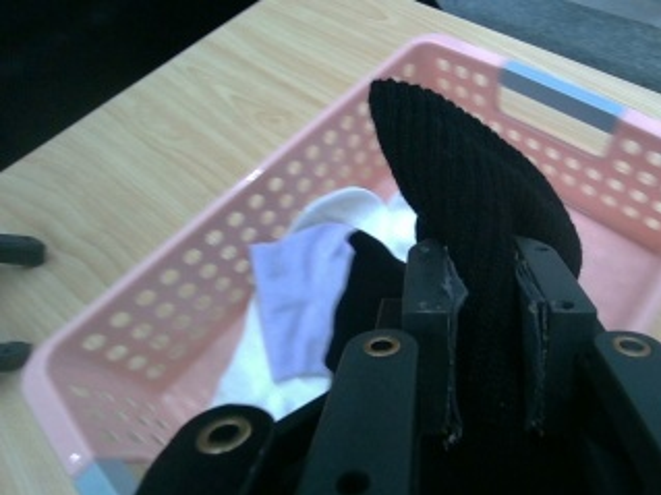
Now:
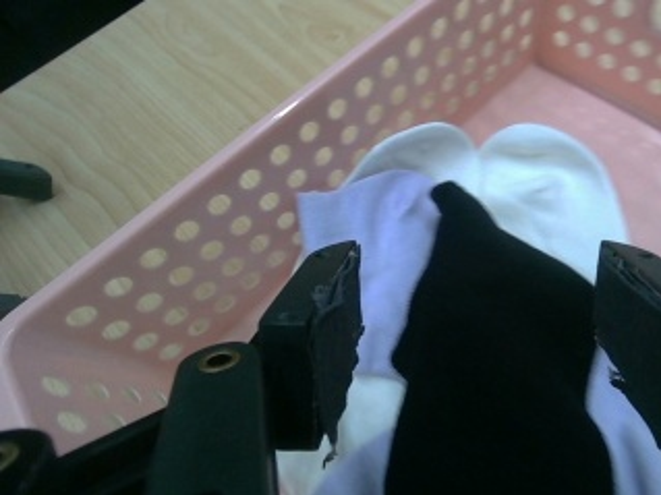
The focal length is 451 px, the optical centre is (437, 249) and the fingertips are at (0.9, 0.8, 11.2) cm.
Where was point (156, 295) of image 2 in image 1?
[146, 325]
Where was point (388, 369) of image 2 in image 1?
[322, 369]
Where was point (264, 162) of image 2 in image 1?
[224, 224]
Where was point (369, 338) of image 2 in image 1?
[308, 348]
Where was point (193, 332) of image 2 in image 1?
[173, 355]
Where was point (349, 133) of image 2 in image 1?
[286, 199]
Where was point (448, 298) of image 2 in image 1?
[361, 311]
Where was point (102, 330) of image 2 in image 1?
[107, 353]
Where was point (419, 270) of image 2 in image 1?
[341, 294]
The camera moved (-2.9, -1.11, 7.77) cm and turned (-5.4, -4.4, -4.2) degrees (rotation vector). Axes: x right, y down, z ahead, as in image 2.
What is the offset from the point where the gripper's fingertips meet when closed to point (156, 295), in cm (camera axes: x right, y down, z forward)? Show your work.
Match in image 1: (146, 325)
Lens distortion: small
With the camera's turn undone = (146, 325) rotated by (5.4, 4.4, 4.2) degrees = (192, 260)
Parallax in x = 192 - 156 = 36 px
Pixels from centre = 192 - 437 = -245 px
Depth = (focal length * move right - pixels from centre * move ahead) / parallax = (451 * (-2.9) - (-245) * 7.77) / 36 = (-1307.9 - (-1903.65)) / 36 = 595.75 / 36 = 16.5 cm
Right of the camera = (x - centre x) * depth / focal length = (156 - 437) * 16.5 / 451 = -10.3 cm
Down from the camera = (y - centre y) * depth / focal length = (295 - 249) * 16.5 / 451 = 1.7 cm
From the fingertips = (right, down, depth) - fingertips = (-10.3, 1.7, 16.5) - (0.9, 0.8, 11.2) = (-11.2, 0.9, 5.3) cm
Between the fingers? no
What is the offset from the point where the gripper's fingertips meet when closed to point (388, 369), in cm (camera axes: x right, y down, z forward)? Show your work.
Match in image 1: (322, 369)
Lens distortion: small
With the camera's turn undone = (322, 369) rotated by (5.4, 4.4, 4.2) degrees = (353, 316)
Parallax in y = 316 - 369 = -53 px
Pixels from centre = 316 - 249 = 67 px
Depth = (focal length * move down - pixels from centre * move ahead) / parallax = (451 * (-1.11) - 67 * 7.77) / (-53) = (-500.61 - 520.59) / (-53) = -1021.2 / (-53) = 19.3 cm
Right of the camera = (x - centre x) * depth / focal length = (388 - 437) * 19.3 / 451 = -2.1 cm
Down from the camera = (y - centre y) * depth / focal length = (369 - 249) * 19.3 / 451 = 5.1 cm
From the fingertips = (right, down, depth) - fingertips = (-2.1, 5.1, 19.3) - (0.9, 0.8, 11.2) = (-3.0, 4.3, 8.1) cm
Between the fingers? no
